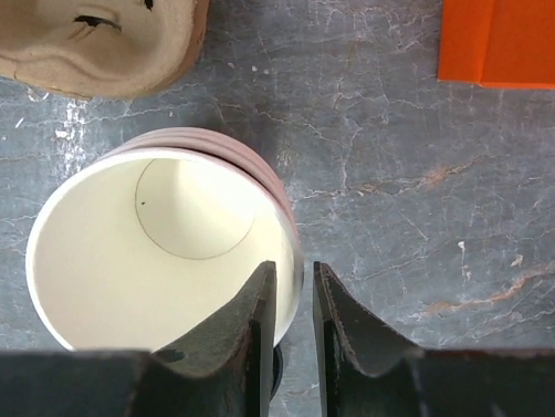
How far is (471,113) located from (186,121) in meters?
0.179

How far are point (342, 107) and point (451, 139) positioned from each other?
76 millimetres

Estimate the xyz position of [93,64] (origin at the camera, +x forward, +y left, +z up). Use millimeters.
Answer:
(180, 75, 59)

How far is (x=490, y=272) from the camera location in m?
0.307

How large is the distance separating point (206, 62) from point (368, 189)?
0.416 ft

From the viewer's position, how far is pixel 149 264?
0.659ft

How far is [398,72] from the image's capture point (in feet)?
0.854

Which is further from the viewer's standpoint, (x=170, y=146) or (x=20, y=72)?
(x=20, y=72)

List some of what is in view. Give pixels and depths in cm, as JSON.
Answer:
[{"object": "orange paper bag", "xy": [551, 11], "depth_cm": 15.3}, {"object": "cardboard cup carrier", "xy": [81, 11], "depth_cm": 20.7}]

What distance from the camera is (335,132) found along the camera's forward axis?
0.878ft

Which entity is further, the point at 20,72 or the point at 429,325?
the point at 429,325

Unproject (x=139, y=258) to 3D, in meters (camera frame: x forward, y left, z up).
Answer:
(0.198, 0.062, -0.022)

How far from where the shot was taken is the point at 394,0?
0.813ft

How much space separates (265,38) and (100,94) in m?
0.108

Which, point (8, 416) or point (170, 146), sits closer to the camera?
point (8, 416)

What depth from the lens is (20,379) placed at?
34 millimetres

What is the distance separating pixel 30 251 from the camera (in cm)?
13.8

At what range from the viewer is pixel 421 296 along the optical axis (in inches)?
12.12
